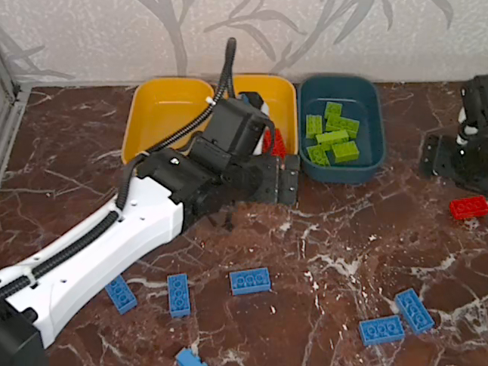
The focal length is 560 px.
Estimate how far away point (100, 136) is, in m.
1.150
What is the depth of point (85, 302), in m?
0.505
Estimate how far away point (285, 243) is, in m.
0.986
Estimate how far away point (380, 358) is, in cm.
86.0
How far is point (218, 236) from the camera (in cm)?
99.6
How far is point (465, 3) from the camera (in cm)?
112.1
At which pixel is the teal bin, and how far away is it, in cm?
(357, 172), 107.7 cm
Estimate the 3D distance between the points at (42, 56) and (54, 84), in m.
0.068
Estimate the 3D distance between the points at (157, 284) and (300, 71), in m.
0.573
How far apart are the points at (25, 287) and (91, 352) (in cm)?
47.2
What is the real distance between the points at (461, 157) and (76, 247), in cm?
54.4
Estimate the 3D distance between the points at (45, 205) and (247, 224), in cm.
38.1
